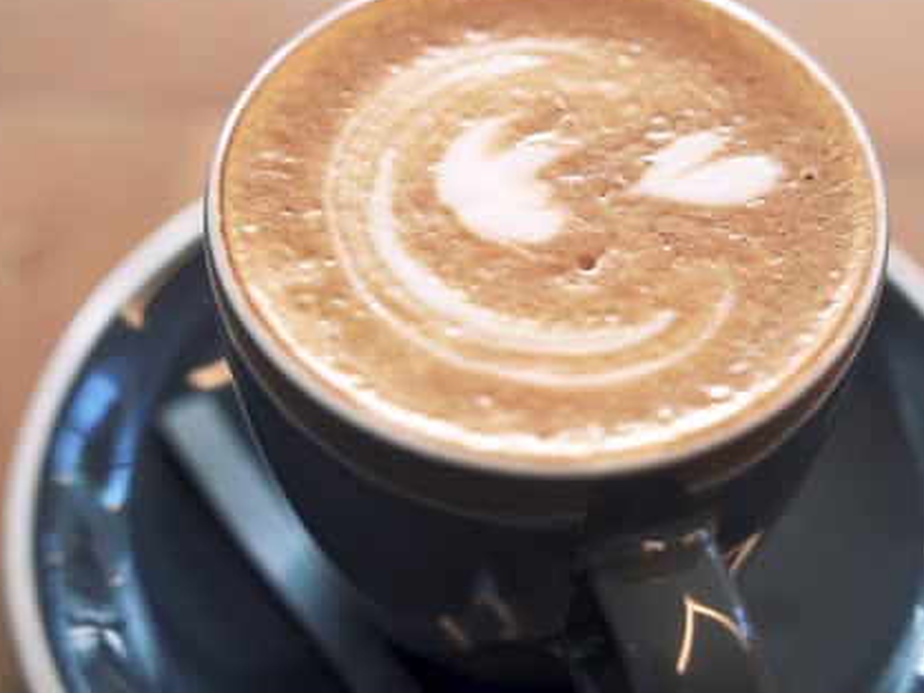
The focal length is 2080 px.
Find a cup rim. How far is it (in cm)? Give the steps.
Position in the image: (537, 466)
Edges: (204, 207), (883, 273)
Span in the image = √((883 - 204)² + (273 - 207)²) = 682 px
Real span ≈ 9.0 cm
Distance from the camera = focal length × real span / span in the image = 2080 × 9.0 / 682 = 27.4 cm
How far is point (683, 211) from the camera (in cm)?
29.7
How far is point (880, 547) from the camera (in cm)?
32.5
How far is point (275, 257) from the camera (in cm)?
29.1
